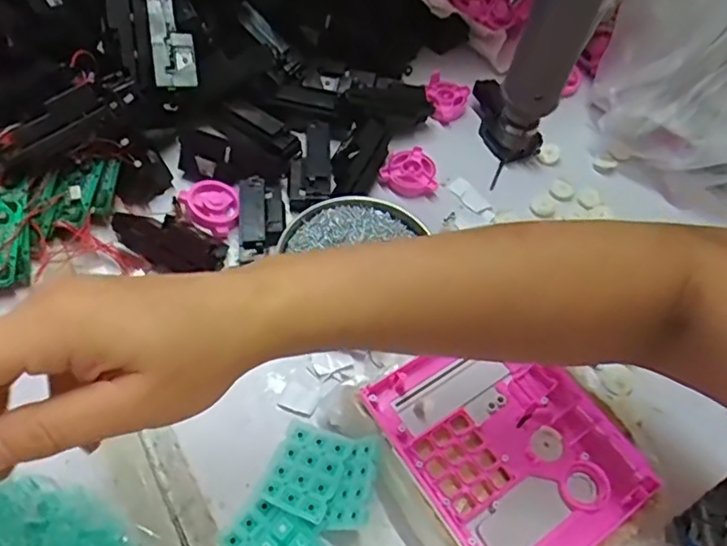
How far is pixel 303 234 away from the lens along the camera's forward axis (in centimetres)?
50.6

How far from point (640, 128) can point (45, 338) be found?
1.828 ft

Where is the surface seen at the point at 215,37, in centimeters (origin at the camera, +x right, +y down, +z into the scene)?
(-14.2, -22.6, 56.3)

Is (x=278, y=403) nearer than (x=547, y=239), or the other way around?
(x=547, y=239)

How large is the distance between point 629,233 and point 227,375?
20.8 centimetres

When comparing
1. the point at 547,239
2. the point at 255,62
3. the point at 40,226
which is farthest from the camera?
the point at 255,62

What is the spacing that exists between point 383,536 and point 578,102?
50.5 centimetres

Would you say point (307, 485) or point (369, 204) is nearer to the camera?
point (307, 485)

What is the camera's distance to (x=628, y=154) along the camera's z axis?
587mm

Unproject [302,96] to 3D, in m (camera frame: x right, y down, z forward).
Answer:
(-0.061, -0.177, 0.588)

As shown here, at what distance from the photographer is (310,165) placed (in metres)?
0.537

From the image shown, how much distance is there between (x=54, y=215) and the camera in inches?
19.52

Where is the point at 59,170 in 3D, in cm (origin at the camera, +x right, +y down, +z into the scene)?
(-26.1, -8.8, 50.6)

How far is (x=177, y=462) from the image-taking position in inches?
16.33

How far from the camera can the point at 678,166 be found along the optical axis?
1.848 ft

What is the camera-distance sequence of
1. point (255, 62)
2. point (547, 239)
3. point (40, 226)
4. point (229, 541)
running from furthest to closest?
point (255, 62) > point (40, 226) > point (229, 541) > point (547, 239)

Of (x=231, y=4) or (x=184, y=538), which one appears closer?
(x=184, y=538)

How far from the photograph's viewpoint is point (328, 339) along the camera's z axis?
26.1 cm

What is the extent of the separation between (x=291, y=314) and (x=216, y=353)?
3.5 centimetres

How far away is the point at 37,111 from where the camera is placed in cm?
49.2

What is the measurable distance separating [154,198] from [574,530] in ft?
1.448

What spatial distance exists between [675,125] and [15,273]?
612mm

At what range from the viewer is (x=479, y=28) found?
0.687 m
